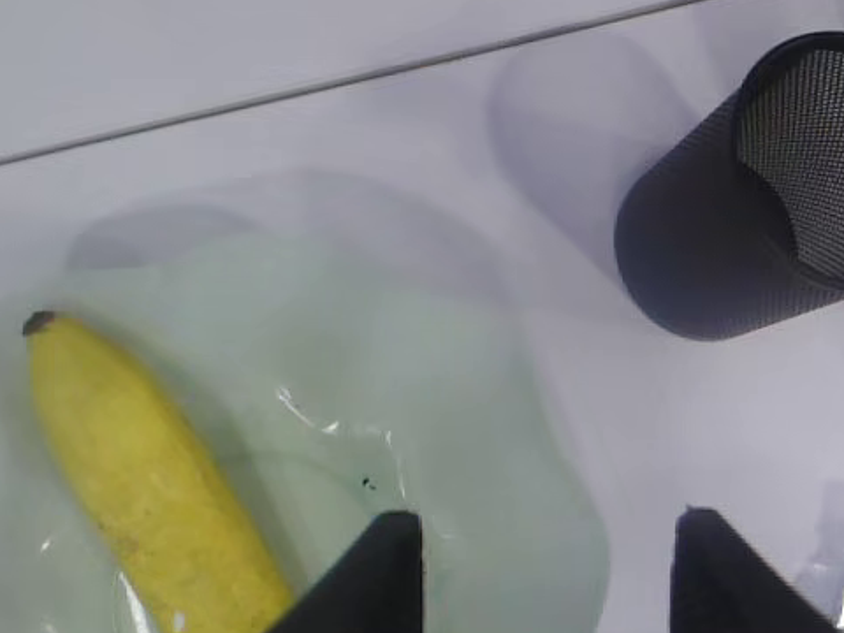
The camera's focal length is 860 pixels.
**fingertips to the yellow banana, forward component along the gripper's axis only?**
To be level with the yellow banana, the gripper must still advance 0.119m.

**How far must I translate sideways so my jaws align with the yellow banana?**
Compared with the fingertips, the yellow banana sits off to the side by 0.105m left.

